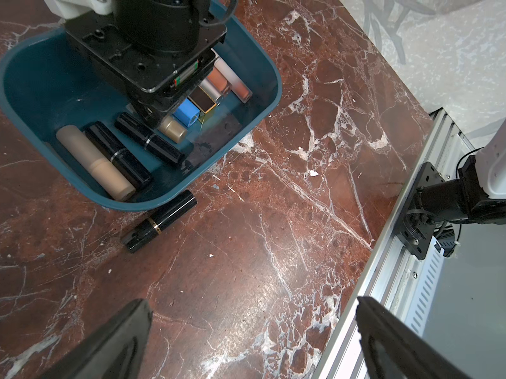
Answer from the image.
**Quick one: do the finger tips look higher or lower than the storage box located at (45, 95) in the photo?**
lower

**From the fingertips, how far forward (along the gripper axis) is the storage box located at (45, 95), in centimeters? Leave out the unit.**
15.3

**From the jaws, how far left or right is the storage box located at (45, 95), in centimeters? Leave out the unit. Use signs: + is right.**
-19.4

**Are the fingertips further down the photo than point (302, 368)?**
no

